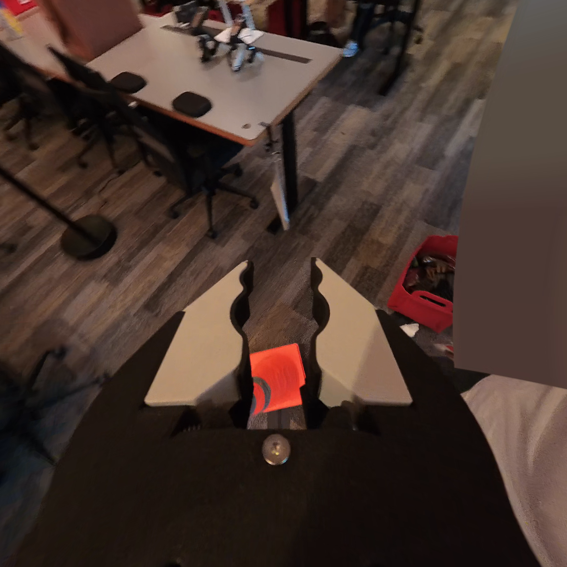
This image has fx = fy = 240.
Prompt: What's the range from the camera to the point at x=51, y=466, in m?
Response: 1.21

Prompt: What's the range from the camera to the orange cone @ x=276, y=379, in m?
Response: 0.98

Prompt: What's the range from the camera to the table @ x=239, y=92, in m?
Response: 1.08

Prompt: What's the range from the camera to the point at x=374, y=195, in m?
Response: 1.78

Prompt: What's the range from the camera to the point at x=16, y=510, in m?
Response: 1.14

